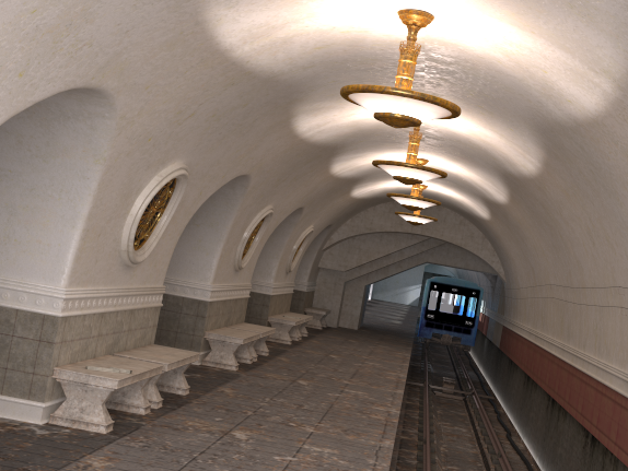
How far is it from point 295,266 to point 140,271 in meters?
12.6

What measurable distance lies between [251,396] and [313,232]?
11.1m

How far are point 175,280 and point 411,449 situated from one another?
503 centimetres

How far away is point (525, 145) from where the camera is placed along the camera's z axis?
38.4 ft

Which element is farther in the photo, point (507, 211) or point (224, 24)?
point (507, 211)

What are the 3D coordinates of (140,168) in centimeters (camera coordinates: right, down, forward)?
(-166, -64, 948)

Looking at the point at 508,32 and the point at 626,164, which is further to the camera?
the point at 626,164

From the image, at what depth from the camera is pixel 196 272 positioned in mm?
14868

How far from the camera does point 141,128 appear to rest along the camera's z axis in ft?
28.6

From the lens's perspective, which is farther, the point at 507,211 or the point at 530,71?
the point at 507,211

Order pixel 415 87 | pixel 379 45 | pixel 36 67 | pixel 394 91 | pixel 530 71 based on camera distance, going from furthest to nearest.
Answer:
pixel 415 87
pixel 379 45
pixel 530 71
pixel 394 91
pixel 36 67

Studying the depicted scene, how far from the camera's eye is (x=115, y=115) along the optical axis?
8047 mm

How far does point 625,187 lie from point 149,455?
16.3 feet

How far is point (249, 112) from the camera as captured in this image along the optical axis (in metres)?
10.7

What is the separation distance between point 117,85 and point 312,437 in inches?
180

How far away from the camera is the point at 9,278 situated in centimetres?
893

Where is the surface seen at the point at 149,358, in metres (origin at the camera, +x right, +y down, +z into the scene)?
(-1.77, 1.34, 10.62)

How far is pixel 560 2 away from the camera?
21.0 feet

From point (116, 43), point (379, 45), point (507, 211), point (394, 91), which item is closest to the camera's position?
point (116, 43)

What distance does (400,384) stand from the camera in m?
16.8

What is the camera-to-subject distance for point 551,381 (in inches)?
641

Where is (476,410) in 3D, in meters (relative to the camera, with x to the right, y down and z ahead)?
(3.80, 4.10, 22.52)

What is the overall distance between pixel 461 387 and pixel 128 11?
23957 mm
